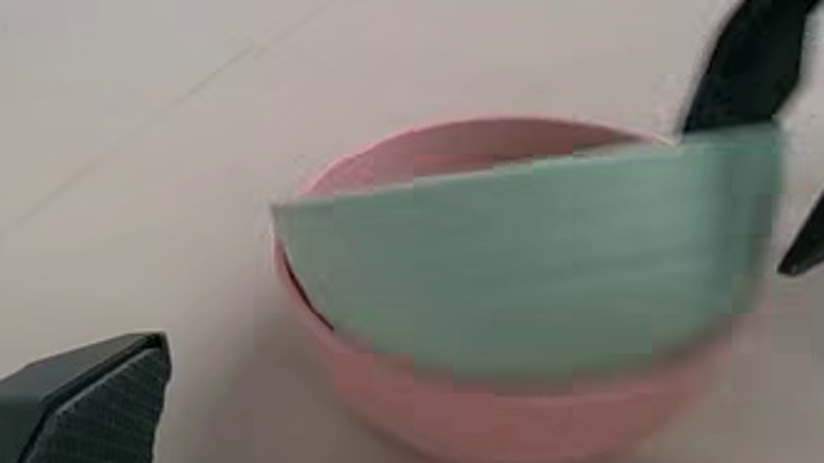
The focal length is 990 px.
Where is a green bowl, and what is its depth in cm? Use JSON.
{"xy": [588, 262], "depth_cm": 21.7}
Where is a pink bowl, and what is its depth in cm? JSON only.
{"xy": [509, 429], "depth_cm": 24.3}
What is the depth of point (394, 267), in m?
0.225
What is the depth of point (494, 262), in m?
0.218
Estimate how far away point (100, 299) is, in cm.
34.9
